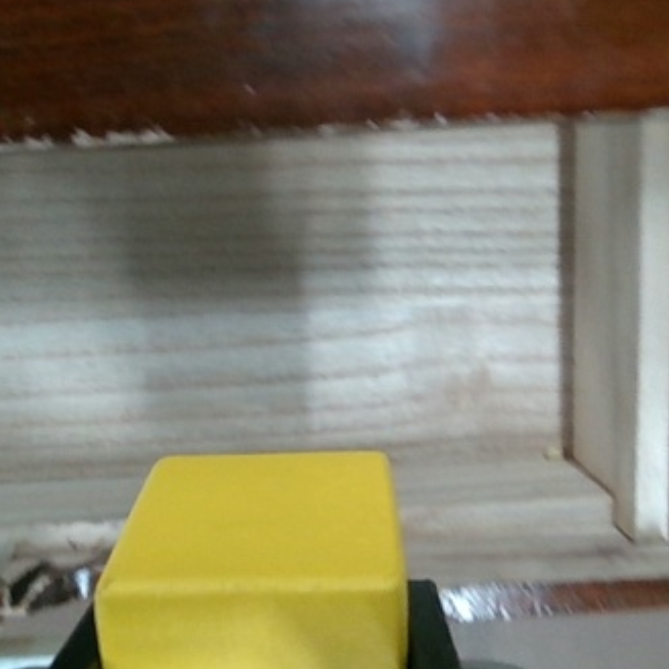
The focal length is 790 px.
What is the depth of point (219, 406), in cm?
26.6
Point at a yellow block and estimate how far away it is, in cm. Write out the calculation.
Pixel: (253, 582)
Endpoints: (100, 635), (404, 635)
Apparent size = 404 - 100 = 304 px
Real size ≈ 4.8 cm
Depth = focal length · real size / apparent size = 790 · 4.8 / 304 = 12.5 cm
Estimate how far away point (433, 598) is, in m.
0.148
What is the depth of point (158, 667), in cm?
12.5
